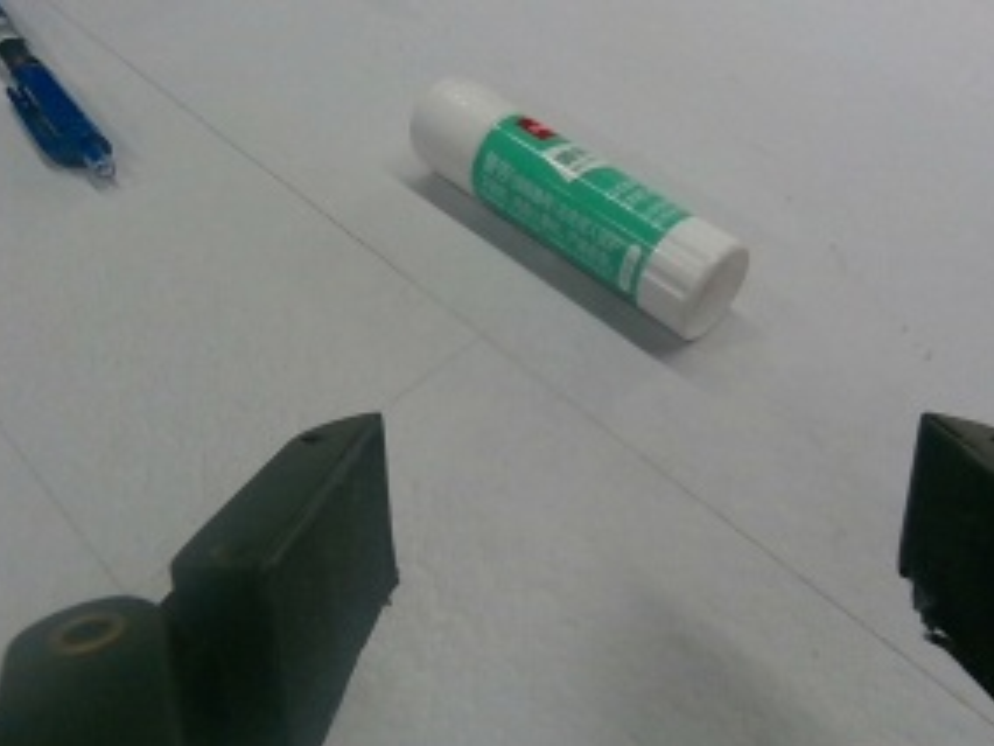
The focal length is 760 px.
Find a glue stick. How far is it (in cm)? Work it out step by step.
Pixel: (649, 250)
Endpoints: (546, 247), (603, 159)
Span in pixels = √((603 − 546)² + (247 − 159)²) = 105 px
True span ≈ 2.5 cm
Depth = focal length × true span / span in pixels = 760 × 2.5 / 105 = 18.1 cm
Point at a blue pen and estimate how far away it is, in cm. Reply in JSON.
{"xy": [71, 145], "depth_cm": 21.4}
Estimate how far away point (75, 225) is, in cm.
20.5
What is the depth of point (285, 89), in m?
0.25
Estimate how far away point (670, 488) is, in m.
0.16
